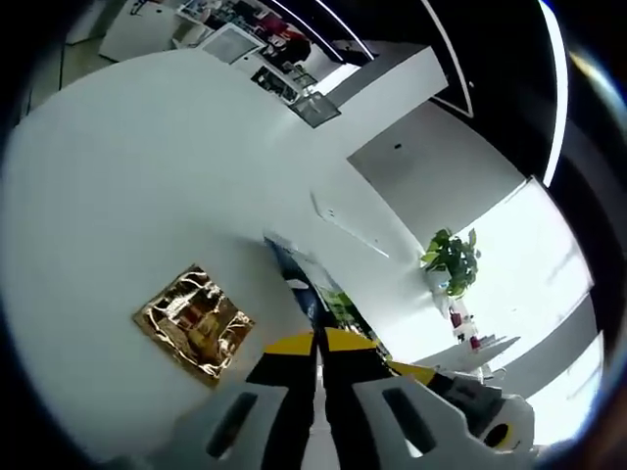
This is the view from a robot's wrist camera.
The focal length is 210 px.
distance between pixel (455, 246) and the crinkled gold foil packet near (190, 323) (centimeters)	105.9
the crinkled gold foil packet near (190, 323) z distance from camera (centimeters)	10.2
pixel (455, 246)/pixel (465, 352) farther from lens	pixel (455, 246)
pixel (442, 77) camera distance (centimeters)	191.6
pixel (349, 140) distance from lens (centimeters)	265.6
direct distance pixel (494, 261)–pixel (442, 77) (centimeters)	260.8
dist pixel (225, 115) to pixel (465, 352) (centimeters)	51.9
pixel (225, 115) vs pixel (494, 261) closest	pixel (225, 115)
